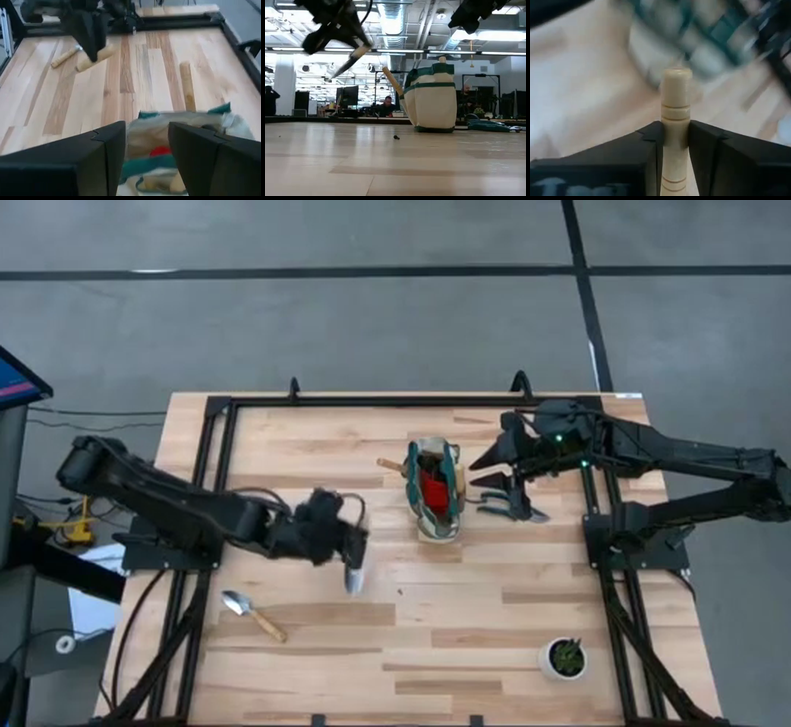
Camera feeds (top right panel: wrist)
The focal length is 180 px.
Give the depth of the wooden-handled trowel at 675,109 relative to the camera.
around 3.7 inches
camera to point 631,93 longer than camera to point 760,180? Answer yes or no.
yes
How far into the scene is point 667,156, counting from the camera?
around 4.2 inches
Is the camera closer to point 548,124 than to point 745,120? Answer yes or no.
yes
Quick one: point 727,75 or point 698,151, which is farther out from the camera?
point 727,75
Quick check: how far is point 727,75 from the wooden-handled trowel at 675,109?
around 14.0 inches
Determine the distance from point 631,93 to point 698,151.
around 8.2 inches
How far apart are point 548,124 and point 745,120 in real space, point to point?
around 14.6 inches
